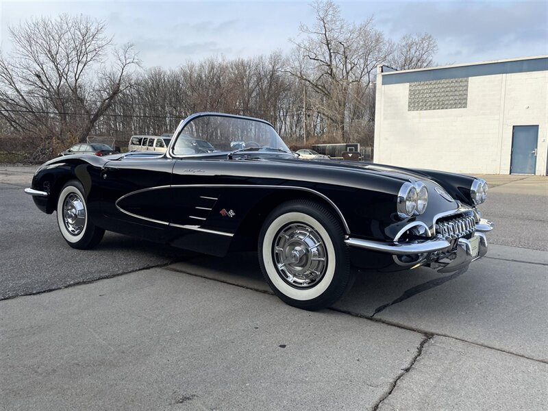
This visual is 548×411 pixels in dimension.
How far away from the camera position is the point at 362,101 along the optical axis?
48188 millimetres

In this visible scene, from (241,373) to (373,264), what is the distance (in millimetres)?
1115

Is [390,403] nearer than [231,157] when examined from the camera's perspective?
Yes

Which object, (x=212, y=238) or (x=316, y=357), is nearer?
(x=316, y=357)

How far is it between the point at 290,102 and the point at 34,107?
28828 millimetres

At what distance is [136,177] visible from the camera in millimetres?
4113

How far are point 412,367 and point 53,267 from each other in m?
3.40

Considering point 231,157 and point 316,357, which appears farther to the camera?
point 231,157

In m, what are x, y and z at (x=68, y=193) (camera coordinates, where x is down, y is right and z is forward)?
(-0.14, -2.37, 4.93)

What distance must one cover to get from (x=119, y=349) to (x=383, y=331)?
1.65 meters

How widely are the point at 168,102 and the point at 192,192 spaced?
48.9m

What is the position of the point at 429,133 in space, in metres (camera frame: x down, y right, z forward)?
(-4.41, 9.51, 26.11)

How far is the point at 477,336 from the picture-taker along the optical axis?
2754mm

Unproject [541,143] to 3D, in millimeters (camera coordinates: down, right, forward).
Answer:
(-3257, 14055, 22469)

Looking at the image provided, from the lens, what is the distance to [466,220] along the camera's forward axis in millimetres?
3387

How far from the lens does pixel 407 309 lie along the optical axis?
3188 millimetres

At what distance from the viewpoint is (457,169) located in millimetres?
25328

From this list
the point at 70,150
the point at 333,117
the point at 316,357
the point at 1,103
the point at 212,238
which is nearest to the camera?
the point at 316,357

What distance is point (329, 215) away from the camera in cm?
297

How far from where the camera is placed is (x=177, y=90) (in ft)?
164

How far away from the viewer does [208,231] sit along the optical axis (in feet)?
11.6

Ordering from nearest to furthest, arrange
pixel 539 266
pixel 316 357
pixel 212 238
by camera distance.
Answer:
1. pixel 316 357
2. pixel 212 238
3. pixel 539 266

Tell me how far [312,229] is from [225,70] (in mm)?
46846
